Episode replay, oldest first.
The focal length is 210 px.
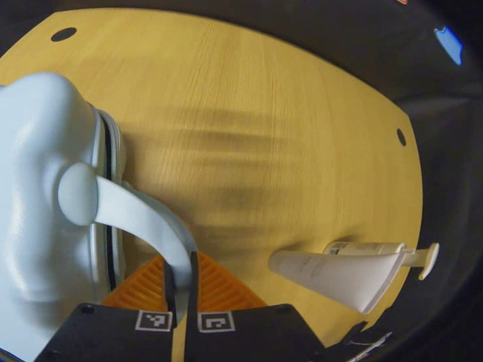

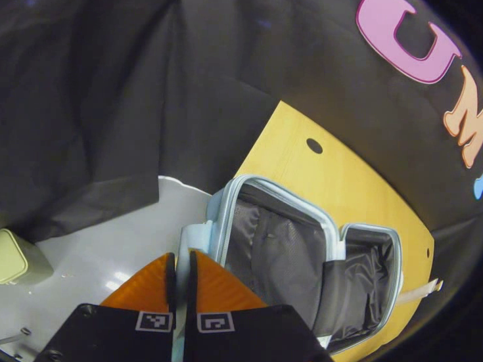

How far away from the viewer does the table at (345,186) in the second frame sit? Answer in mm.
The camera is separated from the table at (345,186) in the second frame by 513mm.
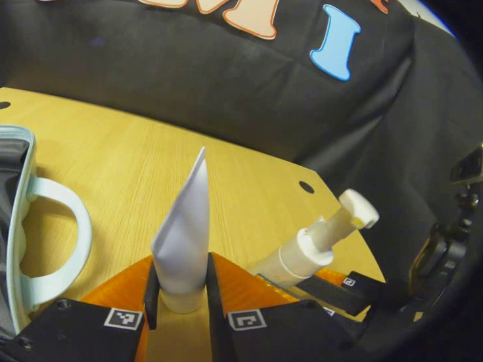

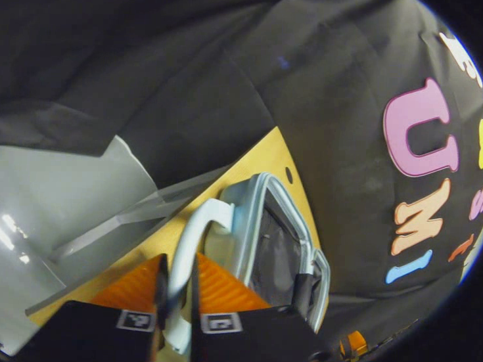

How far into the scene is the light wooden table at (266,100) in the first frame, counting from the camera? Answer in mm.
The light wooden table at (266,100) in the first frame lies at roughly 324mm from the camera.
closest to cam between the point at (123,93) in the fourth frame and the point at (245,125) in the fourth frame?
Looking at the point at (123,93) in the fourth frame and the point at (245,125) in the fourth frame, the camera sits closer to the point at (123,93) in the fourth frame.
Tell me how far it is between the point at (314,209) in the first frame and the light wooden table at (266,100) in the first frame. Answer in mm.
Between the point at (314,209) in the first frame and the light wooden table at (266,100) in the first frame, the distance is 210mm.
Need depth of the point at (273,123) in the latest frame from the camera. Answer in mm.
The distance between the lens and the point at (273,123) in the latest frame is 697mm.
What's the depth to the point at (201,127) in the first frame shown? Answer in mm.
The range from the camera to the point at (201,127) in the first frame shown is 271mm.
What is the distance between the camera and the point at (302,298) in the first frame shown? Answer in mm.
The point at (302,298) in the first frame shown has a depth from the camera of 287mm.
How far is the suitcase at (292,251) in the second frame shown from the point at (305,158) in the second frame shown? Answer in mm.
Taking depth into account, the suitcase at (292,251) in the second frame shown and the point at (305,158) in the second frame shown are 296mm apart.
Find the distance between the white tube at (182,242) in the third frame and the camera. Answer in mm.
The white tube at (182,242) in the third frame has a depth from the camera of 85mm.
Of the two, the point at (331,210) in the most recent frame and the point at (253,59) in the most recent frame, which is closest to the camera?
Between the point at (331,210) in the most recent frame and the point at (253,59) in the most recent frame, the one that comes first in depth is the point at (253,59) in the most recent frame.
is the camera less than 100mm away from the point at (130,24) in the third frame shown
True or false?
False.
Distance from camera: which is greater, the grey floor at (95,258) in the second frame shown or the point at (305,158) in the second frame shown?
Comparing the point at (305,158) in the second frame shown and the grey floor at (95,258) in the second frame shown, the more distant object is the grey floor at (95,258) in the second frame shown.
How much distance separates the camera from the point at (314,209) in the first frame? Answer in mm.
Judging by eye, the point at (314,209) in the first frame is 313mm from the camera.
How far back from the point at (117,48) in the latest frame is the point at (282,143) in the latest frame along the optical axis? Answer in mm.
The point at (282,143) in the latest frame sits deeper in the scene than the point at (117,48) in the latest frame, by 348mm.
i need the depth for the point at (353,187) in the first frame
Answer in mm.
The range from the camera to the point at (353,187) in the first frame is 364mm.
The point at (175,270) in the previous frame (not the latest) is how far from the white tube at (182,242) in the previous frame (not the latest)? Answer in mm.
Going straight from the white tube at (182,242) in the previous frame (not the latest) to the point at (175,270) in the previous frame (not the latest) covers 22mm.
